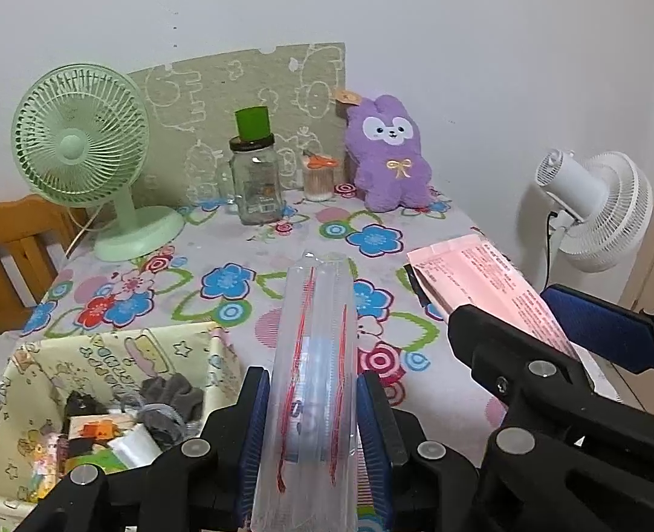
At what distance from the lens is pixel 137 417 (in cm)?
22.5

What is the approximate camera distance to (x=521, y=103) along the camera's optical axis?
0.700 meters

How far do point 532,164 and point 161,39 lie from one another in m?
0.849

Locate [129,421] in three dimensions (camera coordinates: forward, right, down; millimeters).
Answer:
(225, -142, 112)

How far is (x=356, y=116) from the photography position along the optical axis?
62.2 centimetres

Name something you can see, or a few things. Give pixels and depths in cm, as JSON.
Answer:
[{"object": "green lid", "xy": [253, 124], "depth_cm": 52.2}, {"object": "green desk fan", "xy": [81, 150], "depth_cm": 39.3}, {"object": "floral tablecloth", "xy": [245, 277], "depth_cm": 47.7}, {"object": "purple plush bunny", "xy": [387, 156], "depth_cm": 59.4}, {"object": "white fan", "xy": [595, 210], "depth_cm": 63.6}, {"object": "small jar", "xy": [320, 174], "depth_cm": 63.2}]

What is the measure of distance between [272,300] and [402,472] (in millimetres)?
374

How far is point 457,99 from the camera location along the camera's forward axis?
2.232 feet

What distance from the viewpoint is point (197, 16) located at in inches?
20.30

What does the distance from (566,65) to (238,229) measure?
83.3 centimetres

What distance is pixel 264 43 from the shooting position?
1.868ft

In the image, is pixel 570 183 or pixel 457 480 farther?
pixel 570 183

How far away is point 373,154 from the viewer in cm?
60.0

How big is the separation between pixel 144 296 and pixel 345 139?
0.423m

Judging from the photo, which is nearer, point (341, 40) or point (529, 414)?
point (529, 414)

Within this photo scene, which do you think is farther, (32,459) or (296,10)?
(296,10)

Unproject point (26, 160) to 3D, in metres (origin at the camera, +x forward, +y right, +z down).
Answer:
(0.384, -0.420, -0.156)

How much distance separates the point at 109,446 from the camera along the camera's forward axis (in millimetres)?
188
